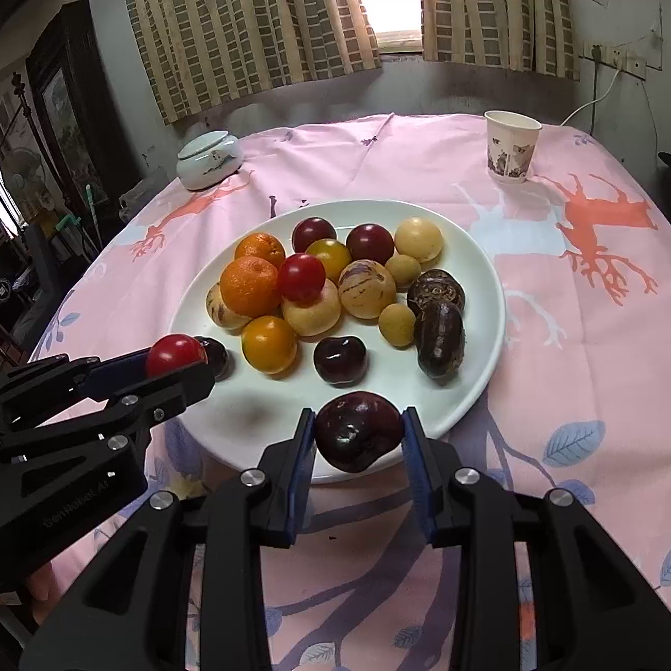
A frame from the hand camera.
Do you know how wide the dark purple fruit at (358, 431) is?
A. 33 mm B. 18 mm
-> A.
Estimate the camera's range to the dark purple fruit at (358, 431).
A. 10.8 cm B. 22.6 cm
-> A.
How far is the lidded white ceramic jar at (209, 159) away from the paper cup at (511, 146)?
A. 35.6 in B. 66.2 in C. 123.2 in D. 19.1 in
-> D.
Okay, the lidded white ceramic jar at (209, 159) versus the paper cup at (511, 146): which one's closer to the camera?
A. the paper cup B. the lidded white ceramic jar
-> A.
